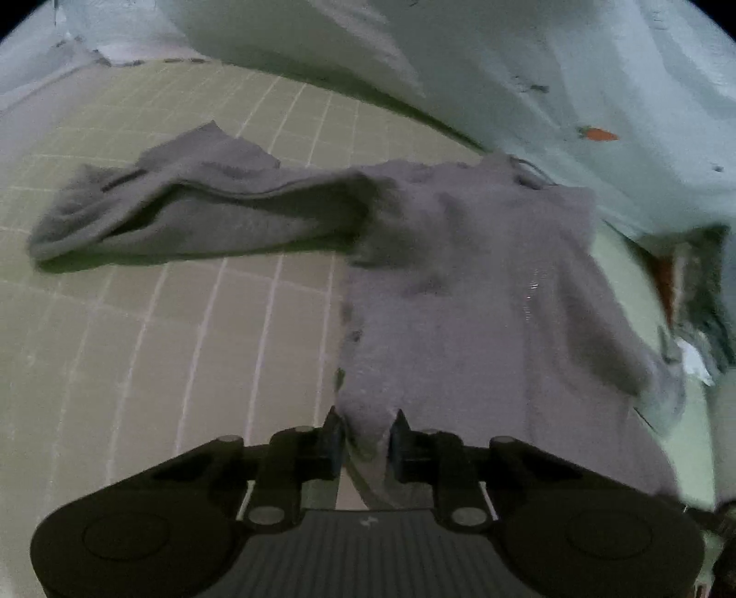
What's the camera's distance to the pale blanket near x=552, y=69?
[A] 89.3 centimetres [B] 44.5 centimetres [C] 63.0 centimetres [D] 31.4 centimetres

[D] 31.4 centimetres

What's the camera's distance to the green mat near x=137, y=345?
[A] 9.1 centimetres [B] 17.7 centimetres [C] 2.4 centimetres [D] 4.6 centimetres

[B] 17.7 centimetres

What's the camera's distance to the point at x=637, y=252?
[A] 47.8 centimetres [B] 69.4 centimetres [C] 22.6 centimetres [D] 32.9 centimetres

[B] 69.4 centimetres

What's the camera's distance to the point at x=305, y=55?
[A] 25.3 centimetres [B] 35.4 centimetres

[B] 35.4 centimetres

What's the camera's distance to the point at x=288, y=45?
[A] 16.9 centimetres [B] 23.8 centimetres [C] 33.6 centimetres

[C] 33.6 centimetres

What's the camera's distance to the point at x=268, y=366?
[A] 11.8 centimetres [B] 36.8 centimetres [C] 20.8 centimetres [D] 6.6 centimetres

[C] 20.8 centimetres

